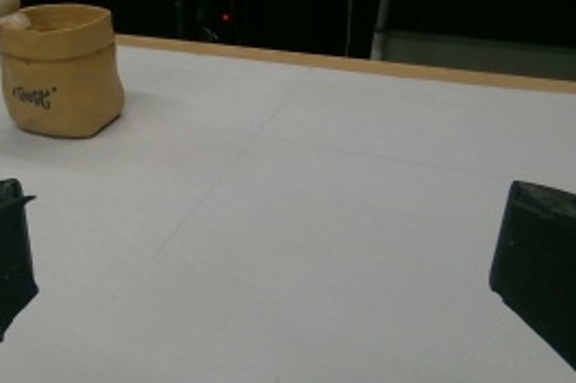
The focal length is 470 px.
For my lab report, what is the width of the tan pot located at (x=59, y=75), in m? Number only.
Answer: 0.076
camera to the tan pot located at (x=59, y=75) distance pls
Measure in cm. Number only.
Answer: 30.5
